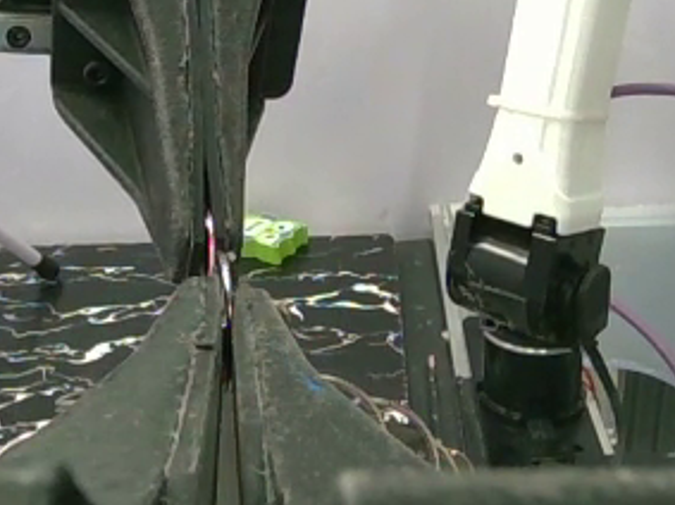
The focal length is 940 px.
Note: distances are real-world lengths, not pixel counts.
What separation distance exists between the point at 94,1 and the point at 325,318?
56.1 cm

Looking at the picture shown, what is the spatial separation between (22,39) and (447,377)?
1.651ft

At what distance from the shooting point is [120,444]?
0.267 ft

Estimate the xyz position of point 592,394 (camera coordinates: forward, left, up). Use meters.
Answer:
(0.632, -0.163, -0.091)

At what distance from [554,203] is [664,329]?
0.233 m

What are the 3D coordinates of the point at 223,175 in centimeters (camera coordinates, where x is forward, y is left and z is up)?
(16.7, 2.1, 1.4)

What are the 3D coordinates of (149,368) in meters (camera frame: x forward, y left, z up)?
(0.102, 0.021, -0.013)

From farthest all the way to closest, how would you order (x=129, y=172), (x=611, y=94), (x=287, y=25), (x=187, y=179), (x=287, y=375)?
1. (x=611, y=94)
2. (x=287, y=25)
3. (x=129, y=172)
4. (x=187, y=179)
5. (x=287, y=375)

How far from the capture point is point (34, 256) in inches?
31.60

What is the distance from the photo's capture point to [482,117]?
841 mm

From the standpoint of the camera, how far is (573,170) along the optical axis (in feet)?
1.762

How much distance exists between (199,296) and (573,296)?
45.4 centimetres

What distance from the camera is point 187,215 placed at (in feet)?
0.537

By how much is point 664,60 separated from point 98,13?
2.359 ft

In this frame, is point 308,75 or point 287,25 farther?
point 308,75

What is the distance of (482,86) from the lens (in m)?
0.827

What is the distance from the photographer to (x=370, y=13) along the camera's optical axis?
0.794 metres

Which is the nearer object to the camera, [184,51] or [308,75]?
[184,51]

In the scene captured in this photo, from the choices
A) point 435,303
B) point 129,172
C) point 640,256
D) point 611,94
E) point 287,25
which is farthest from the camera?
point 640,256

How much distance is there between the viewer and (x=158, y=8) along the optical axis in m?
0.169

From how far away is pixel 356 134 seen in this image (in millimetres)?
849

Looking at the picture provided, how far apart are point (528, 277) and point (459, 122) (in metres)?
0.323

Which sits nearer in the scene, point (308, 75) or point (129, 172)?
point (129, 172)
